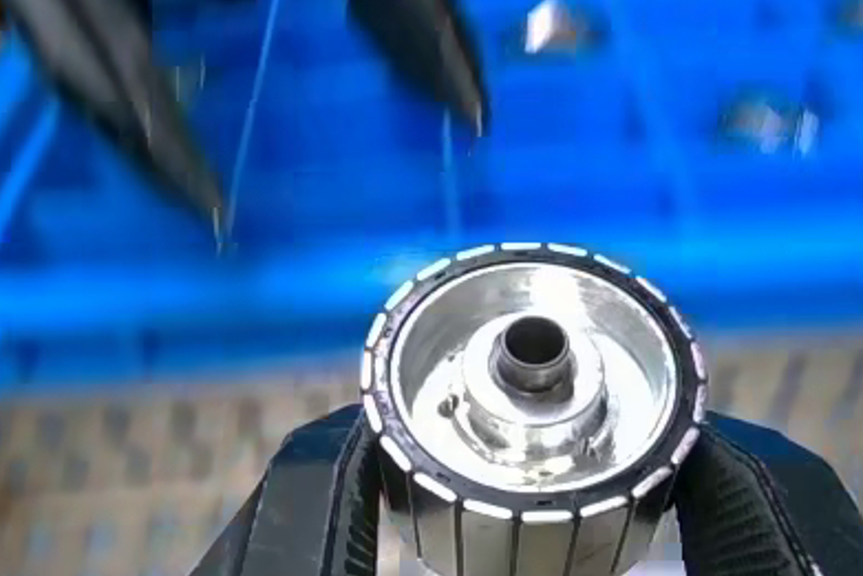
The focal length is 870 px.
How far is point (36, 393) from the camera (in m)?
0.178
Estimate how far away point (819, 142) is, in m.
0.230
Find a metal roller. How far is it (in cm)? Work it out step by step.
Location: (537, 371)
Endpoints: (367, 421), (700, 421)
Size in pixels = 700 - 367 = 333 px
Real size: about 3.3 cm
Distance = focal length * real size / size in pixels = 870 * 3.3 / 333 = 8.6 cm
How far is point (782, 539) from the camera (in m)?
0.069
